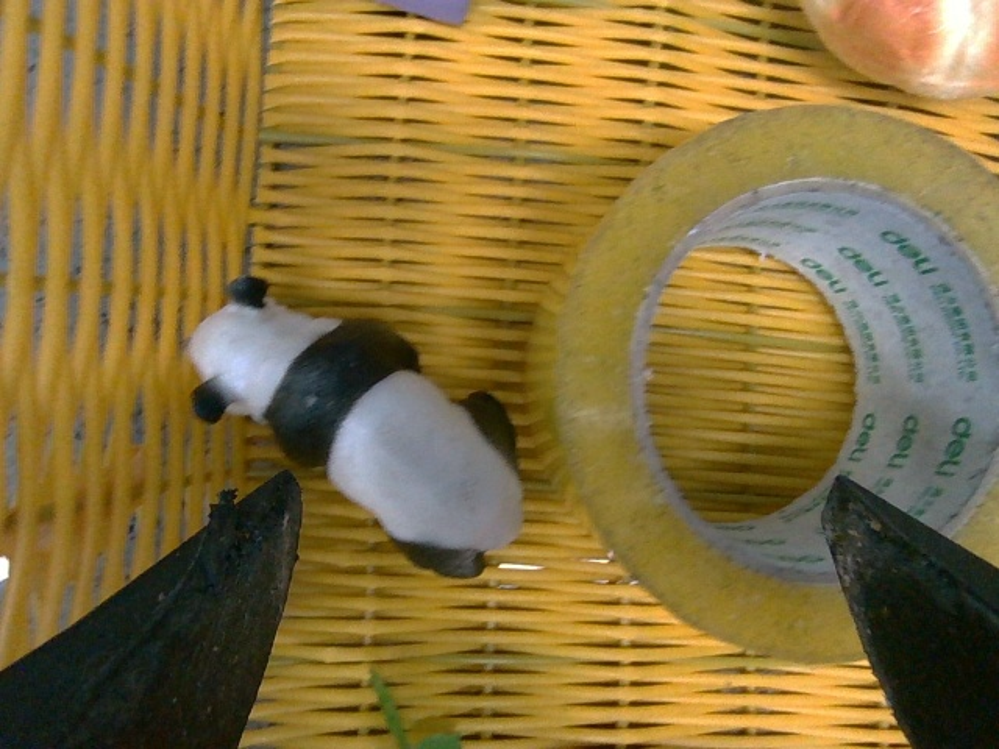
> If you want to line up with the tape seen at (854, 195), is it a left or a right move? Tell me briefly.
Going by the photo, right.
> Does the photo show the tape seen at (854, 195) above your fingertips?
Yes.
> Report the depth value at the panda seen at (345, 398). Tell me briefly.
About 11.7 centimetres.
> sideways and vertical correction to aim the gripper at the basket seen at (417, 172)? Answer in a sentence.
Jog 3.1 centimetres to the left and 3.3 centimetres up.
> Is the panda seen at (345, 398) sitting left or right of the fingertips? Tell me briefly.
The panda seen at (345, 398)? left.
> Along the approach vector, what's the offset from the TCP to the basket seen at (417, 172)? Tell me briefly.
About 9.1 centimetres.
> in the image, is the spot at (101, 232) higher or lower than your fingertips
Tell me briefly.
The spot at (101, 232) is higher in the image.
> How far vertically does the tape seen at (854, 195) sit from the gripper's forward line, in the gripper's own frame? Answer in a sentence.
The tape seen at (854, 195) is 3.7 centimetres up.
